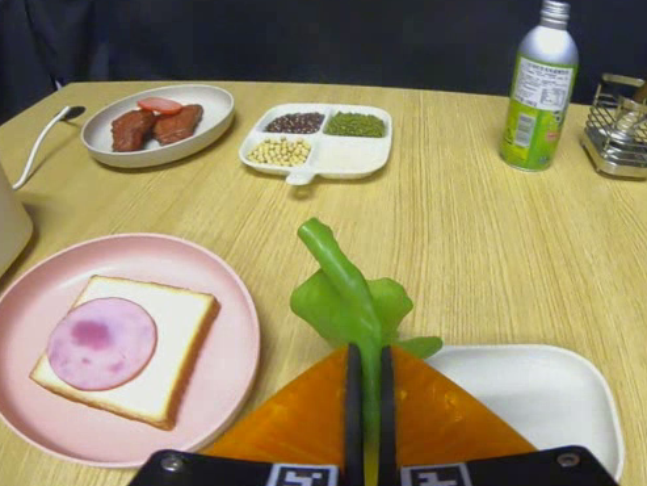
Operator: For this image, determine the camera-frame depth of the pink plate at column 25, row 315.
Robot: 0.272 meters
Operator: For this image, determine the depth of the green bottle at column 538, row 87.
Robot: 0.359 meters
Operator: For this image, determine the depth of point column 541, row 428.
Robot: 0.206 meters
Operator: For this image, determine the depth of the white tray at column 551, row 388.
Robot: 0.225 meters
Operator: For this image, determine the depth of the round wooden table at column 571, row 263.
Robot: 0.317 meters
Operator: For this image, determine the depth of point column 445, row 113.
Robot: 0.554 meters
